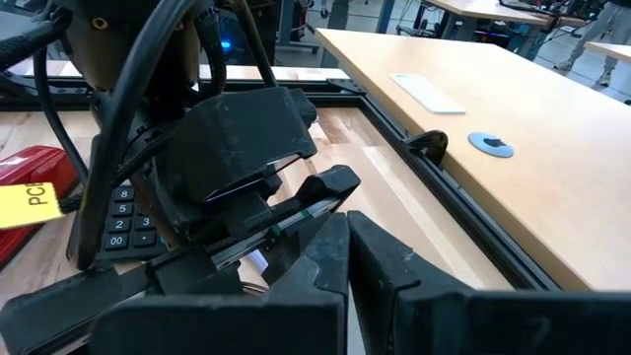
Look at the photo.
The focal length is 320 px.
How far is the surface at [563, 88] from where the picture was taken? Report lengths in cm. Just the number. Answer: 89.0
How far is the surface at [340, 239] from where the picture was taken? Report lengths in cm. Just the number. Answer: 8.3
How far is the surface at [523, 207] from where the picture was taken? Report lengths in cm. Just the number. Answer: 41.9
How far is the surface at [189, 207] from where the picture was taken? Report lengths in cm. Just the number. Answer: 14.4
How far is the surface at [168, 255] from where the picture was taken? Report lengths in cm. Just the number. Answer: 13.2
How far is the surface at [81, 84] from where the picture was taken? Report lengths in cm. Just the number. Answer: 46.5
